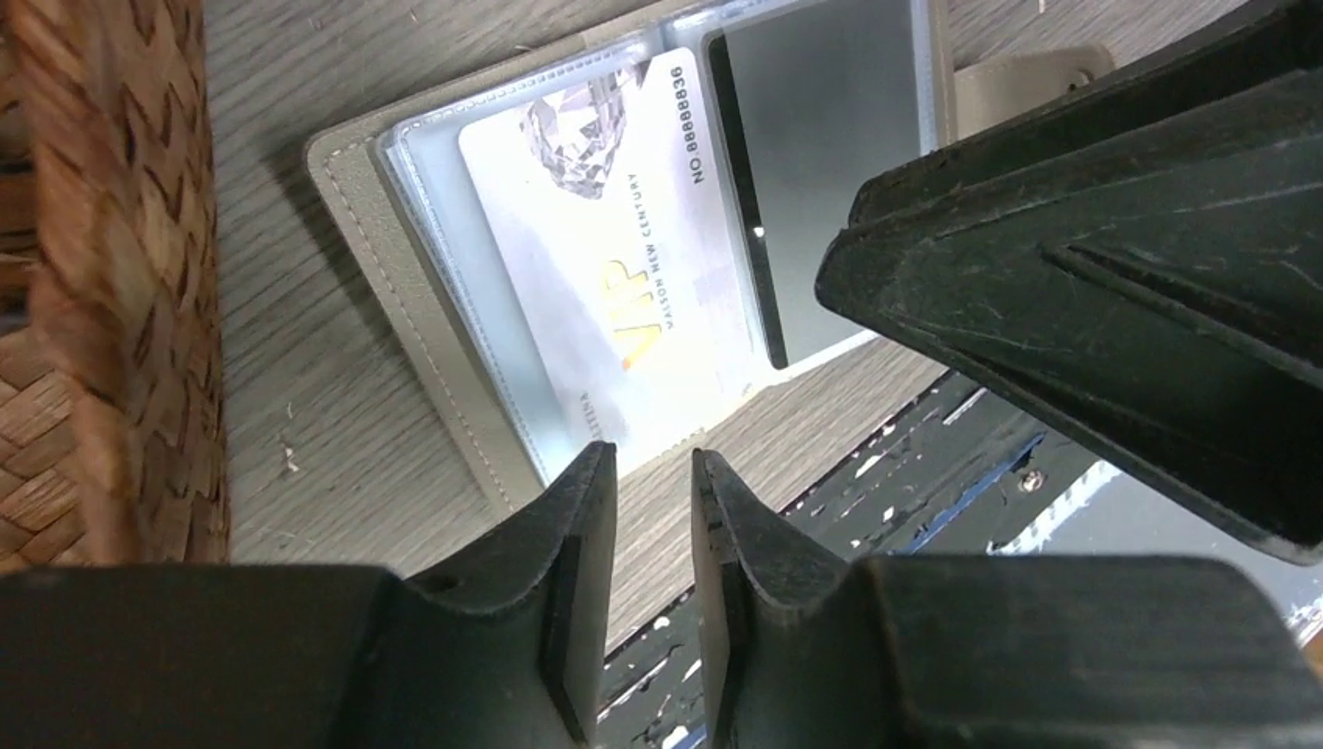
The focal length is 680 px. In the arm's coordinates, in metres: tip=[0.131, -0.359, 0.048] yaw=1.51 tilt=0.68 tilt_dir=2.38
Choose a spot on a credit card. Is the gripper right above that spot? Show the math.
Credit card: at (590, 164)
Where the gripper would land: (610, 422)
Offset right in the picture: about -0.005 m
Offset up in the picture: about 0.062 m
Picture right, in the arm's axes = (cos(yaw), sin(yaw)) = (cos(1.51), sin(1.51)) = (0.061, 0.998)
Picture up, in the arm's axes = (-sin(yaw), cos(yaw)) = (-0.998, 0.061)
Move = offset right * picture right + offset up * picture up = -0.005 * (0.061, 0.998) + 0.062 * (-0.998, 0.061) = (-0.062, -0.001) m
Target = tip + move = (0.131, -0.359) + (-0.062, -0.001) = (0.069, -0.360) m
Distance to move = sqrt((-0.062)^2 + (-0.001)^2) = 0.062 m
Lined up (within 0.02 m)? 0.062 >= 0.02, so no
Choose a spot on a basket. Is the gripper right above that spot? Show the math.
Basket: at (113, 436)
Where the gripper would land: (610, 422)
Offset right in the picture: about -0.078 m
Offset up in the picture: about 0.044 m, ignoring height (the point only appears below the landing spot because of the viewpoint)
Picture right, in the arm's axes = (cos(yaw), sin(yaw)) = (cos(1.51), sin(1.51)) = (0.061, 0.998)
Picture up, in the arm's axes = (-sin(yaw), cos(yaw)) = (-0.998, 0.061)
Move = offset right * picture right + offset up * picture up = -0.078 * (0.061, 0.998) + 0.044 * (-0.998, 0.061) = (-0.049, -0.075) m
Target = tip + move = (0.131, -0.359) + (-0.049, -0.075) = (0.082, -0.434) m
Distance to move = sqrt((-0.049)^2 + (-0.075)^2) = 0.090 m
Lined up (within 0.02 m)? 0.090 >= 0.02, so no
